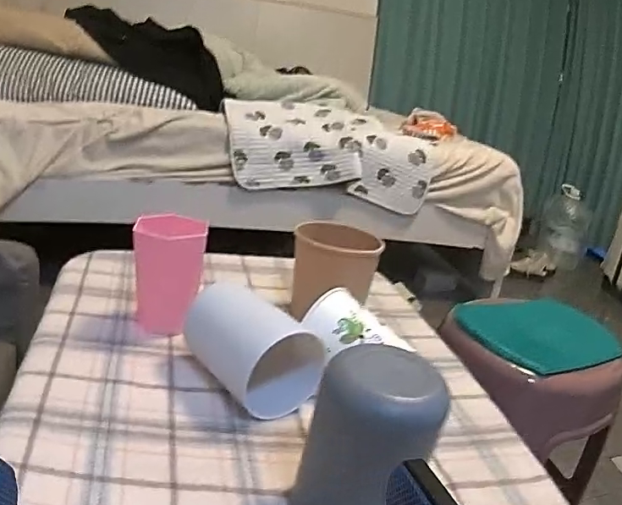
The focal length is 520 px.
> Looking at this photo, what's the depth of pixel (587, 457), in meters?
About 0.75 meters from the camera.
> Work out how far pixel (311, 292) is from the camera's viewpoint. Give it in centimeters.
Approximately 49 centimeters.
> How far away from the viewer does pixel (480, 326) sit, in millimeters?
It's roughly 675 millimeters from the lens.
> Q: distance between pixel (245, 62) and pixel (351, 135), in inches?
~28 inches
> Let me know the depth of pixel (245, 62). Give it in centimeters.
About 203 centimeters.
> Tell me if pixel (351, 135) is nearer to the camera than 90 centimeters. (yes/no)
No
